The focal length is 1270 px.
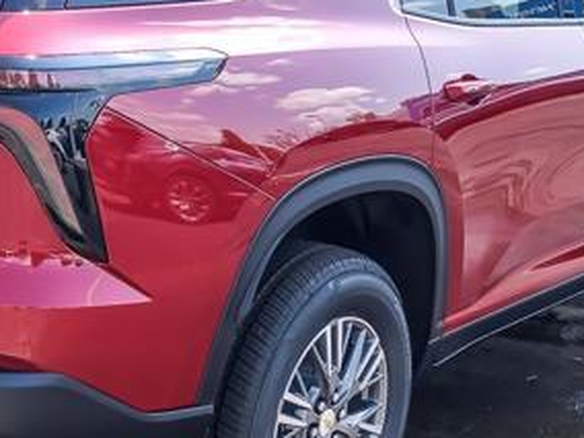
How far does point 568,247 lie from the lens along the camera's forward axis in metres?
4.23

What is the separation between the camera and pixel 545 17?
400cm

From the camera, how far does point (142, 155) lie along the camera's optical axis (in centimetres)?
246

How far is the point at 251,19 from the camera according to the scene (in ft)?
9.13

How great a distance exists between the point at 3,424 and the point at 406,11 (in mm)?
1540

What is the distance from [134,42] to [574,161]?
1995 mm

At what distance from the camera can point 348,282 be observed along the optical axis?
3102mm

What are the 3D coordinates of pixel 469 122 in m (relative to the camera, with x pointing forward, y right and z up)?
(3.46, 0.47, 0.26)

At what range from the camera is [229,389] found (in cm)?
286

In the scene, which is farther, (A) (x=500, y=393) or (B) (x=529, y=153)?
(A) (x=500, y=393)

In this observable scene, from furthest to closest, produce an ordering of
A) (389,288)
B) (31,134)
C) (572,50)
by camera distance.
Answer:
(572,50) > (389,288) > (31,134)

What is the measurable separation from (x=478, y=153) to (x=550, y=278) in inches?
31.8

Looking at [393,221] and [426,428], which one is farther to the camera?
[426,428]

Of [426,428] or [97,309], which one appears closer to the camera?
[97,309]

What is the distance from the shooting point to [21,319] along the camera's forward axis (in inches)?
93.9

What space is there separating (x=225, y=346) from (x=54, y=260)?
0.50 m

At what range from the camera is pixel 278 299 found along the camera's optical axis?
2.93 metres

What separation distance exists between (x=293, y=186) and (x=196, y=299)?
1.21 feet

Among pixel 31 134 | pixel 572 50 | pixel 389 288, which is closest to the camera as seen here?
pixel 31 134

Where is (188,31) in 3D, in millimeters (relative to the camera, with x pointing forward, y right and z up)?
(2610, -215, 388)

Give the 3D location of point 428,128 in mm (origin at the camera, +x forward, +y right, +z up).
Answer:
(3282, 346, 232)

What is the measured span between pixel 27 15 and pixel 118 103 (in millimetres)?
242

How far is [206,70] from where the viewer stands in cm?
261
